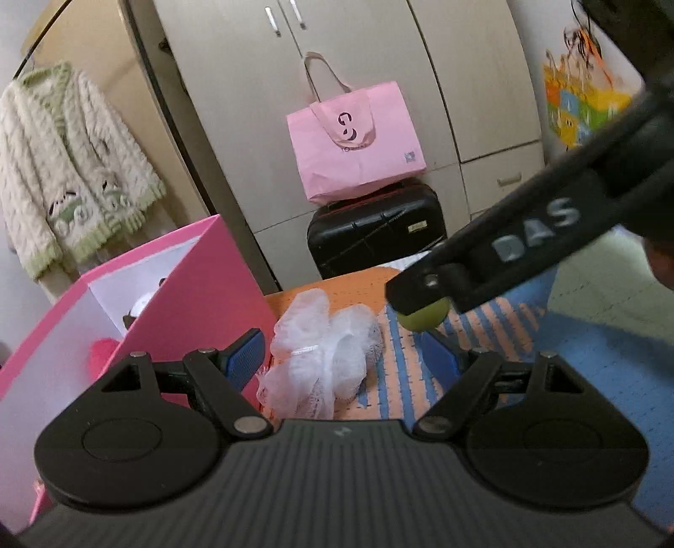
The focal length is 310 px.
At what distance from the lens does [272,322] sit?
0.259 meters

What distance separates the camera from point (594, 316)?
0.153 m

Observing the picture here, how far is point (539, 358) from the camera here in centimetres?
8.4

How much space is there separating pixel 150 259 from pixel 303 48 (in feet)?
2.493

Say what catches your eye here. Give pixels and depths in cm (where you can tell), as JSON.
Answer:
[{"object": "white mesh bath pouf", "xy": [322, 358]}, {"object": "patchwork mat", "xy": [597, 366], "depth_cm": 12.6}, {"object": "fuzzy red pom-pom", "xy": [103, 352], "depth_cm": 23.2}, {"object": "white panda plush", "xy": [140, 302]}]

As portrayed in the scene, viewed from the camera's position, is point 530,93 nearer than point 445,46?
No

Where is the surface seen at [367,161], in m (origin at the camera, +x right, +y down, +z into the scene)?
(0.068, -0.244, 0.749)

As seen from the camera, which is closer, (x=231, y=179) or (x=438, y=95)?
(x=438, y=95)

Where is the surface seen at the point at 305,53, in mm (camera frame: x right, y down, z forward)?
(-96, -570, 729)

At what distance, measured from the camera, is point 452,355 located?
10.3 cm

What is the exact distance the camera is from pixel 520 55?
720mm

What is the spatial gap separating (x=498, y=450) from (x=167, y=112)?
792mm

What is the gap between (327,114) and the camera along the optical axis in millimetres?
754

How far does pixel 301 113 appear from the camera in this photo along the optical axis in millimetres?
768

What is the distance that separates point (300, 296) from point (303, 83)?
770mm

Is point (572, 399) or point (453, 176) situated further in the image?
point (453, 176)

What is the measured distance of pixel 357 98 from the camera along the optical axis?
0.735 m

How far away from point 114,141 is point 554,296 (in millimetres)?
1117
